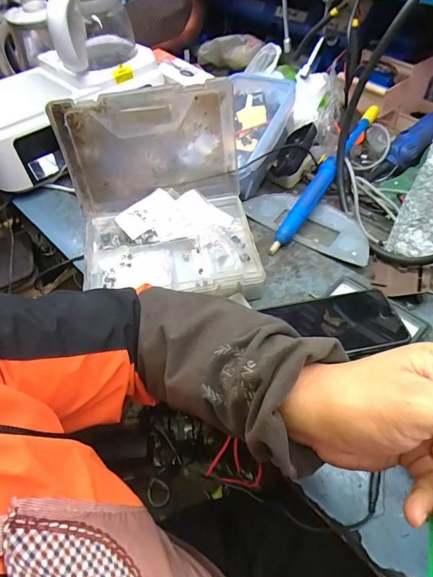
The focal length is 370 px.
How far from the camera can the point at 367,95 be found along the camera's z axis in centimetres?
64.8

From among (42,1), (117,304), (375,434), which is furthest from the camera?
(42,1)

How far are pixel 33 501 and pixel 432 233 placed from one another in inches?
20.88

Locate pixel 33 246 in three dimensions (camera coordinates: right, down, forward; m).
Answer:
(-0.380, -0.086, 0.774)

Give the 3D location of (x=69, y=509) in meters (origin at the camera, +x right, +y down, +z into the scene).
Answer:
(-0.094, 0.141, 0.238)

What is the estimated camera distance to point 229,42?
79.3cm

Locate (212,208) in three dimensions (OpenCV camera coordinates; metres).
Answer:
(-0.006, -0.118, 0.550)

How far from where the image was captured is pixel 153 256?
1.685 ft

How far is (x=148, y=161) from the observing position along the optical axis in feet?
1.793

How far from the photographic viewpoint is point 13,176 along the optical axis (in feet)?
2.083

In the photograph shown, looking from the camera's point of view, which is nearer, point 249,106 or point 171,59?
point 249,106

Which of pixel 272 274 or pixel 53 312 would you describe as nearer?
pixel 53 312

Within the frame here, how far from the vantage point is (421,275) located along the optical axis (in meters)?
0.496

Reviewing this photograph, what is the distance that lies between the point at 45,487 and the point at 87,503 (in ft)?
0.134

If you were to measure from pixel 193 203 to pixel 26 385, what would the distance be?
0.349 meters

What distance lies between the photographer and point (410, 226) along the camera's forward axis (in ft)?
1.723

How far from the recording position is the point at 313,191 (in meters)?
0.595

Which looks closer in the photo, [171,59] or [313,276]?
[313,276]

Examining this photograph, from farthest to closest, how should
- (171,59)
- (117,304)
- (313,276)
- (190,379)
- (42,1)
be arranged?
(171,59), (42,1), (313,276), (117,304), (190,379)

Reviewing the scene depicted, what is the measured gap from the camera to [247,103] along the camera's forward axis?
0.670 meters

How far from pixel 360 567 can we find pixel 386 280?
348 mm

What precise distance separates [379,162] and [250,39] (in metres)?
0.404

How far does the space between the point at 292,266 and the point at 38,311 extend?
1.205ft
